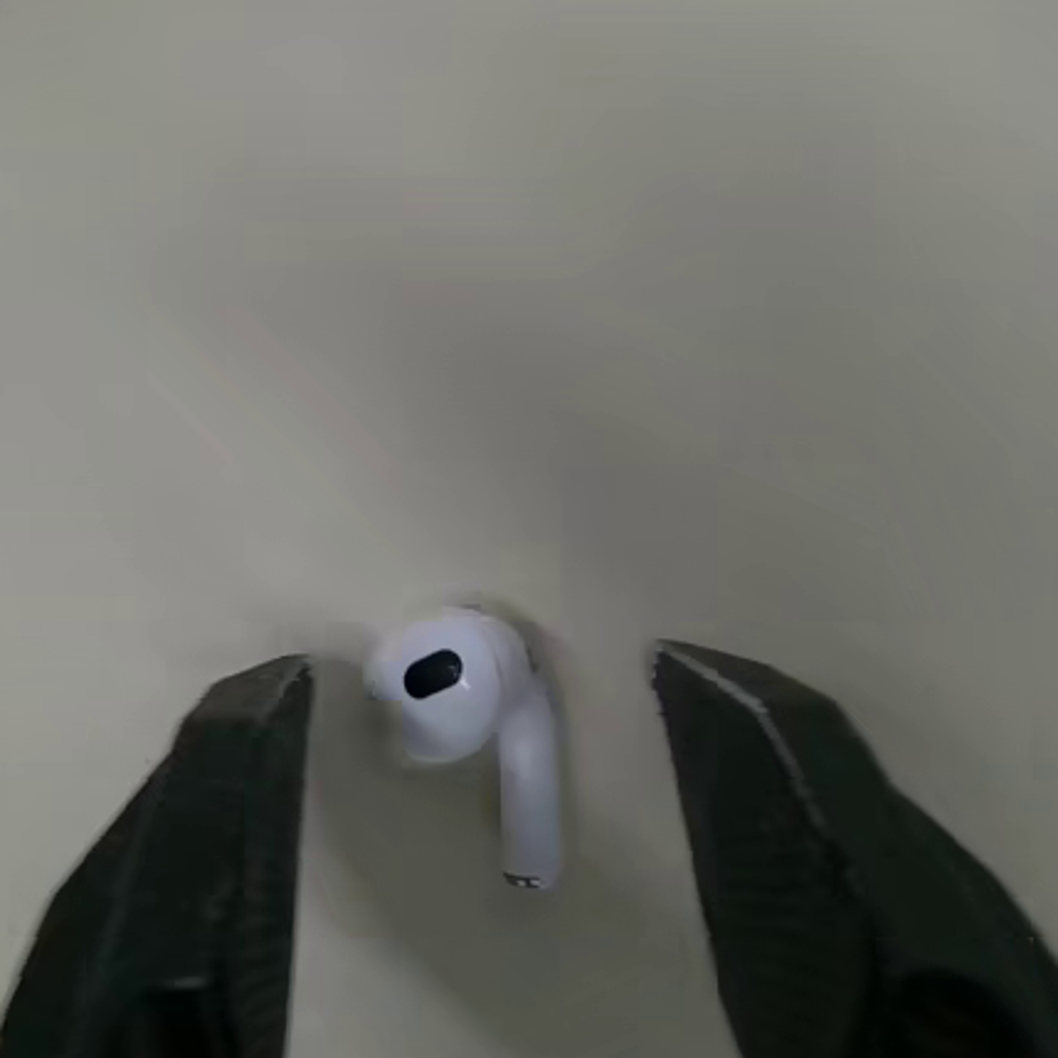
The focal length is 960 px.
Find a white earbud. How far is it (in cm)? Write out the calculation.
Location: (459, 681)
Opposite edges: (421, 622), (561, 863)
Size in the image = sqrt((561 - 421)^2 + (863 - 622)^2) = 279 px
Real size ≈ 3.0 cm
Depth = focal length * real size / size in the image = 960 * 3.0 / 279 = 10.3 cm
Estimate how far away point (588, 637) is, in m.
0.10
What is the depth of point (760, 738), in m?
0.08
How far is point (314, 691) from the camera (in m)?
0.10
